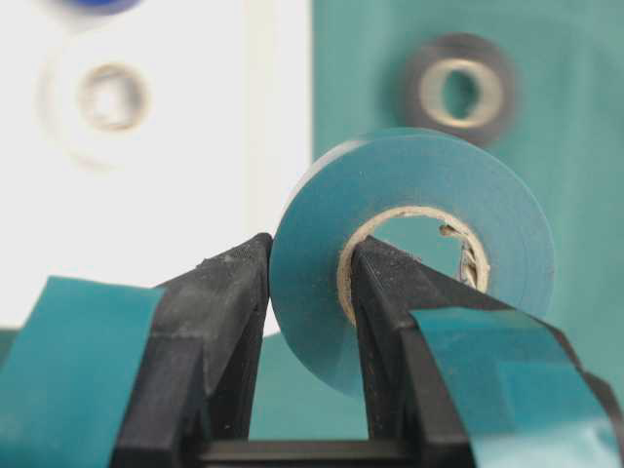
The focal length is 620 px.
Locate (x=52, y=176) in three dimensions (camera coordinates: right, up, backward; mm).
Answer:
(-155, 34, -378)

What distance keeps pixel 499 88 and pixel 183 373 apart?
0.317 meters

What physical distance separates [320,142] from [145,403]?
0.312 meters

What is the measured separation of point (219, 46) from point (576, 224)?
0.237 m

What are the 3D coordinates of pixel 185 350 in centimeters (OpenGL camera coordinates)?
(-1.6, -1.5, -8.1)

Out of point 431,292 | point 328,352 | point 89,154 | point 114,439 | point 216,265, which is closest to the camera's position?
point 114,439

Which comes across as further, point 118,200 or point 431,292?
point 118,200

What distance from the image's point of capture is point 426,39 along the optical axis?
1.201 feet

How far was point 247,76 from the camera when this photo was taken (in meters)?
0.372

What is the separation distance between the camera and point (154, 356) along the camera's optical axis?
0.078 m

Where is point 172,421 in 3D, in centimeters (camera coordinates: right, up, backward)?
(-1.5, -2.1, -6.9)

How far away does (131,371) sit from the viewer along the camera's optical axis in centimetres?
7.2

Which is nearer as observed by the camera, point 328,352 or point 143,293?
point 143,293

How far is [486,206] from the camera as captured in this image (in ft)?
0.458

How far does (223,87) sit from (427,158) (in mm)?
258

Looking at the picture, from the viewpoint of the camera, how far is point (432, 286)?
112mm

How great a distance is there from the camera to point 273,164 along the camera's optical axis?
13.95 inches

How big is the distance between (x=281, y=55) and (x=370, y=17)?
0.220ft

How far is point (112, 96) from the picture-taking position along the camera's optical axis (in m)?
0.363

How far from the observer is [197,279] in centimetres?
11.4

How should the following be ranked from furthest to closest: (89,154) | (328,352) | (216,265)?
(89,154), (328,352), (216,265)

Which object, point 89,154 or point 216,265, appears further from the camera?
point 89,154

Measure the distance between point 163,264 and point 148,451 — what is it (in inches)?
12.87
